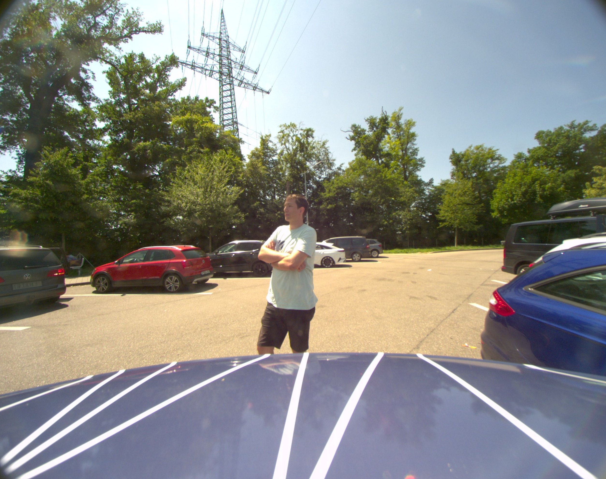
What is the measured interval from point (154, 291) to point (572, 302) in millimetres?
8478

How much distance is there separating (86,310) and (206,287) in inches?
126

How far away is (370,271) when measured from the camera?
10787mm

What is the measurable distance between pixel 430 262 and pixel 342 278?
7.80 metres

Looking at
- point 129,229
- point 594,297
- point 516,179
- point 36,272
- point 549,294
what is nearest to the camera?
point 594,297

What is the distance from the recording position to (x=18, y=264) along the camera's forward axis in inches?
228

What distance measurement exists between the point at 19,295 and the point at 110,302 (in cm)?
177

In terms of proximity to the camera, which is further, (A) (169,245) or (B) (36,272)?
(A) (169,245)

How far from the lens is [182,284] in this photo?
6.74m

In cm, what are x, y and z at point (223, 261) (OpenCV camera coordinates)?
(-342, 94, 960)

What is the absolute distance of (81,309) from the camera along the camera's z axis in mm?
6064

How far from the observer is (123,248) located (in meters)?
19.5

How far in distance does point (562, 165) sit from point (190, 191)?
228ft

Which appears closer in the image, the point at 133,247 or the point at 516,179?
the point at 133,247

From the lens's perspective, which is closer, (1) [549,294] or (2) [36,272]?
(1) [549,294]

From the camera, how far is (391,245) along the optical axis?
111 ft

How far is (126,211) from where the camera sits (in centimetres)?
2313

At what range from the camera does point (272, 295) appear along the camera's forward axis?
6.01 ft

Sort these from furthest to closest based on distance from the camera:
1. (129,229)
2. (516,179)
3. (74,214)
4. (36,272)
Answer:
(516,179)
(129,229)
(74,214)
(36,272)

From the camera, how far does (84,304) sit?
6541 mm

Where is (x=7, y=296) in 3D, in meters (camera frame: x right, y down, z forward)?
(-6.55, 1.27, 5.00)

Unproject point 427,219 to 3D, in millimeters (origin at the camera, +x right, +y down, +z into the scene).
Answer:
(20831, -3339, 36443)

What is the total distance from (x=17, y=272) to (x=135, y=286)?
7.72ft
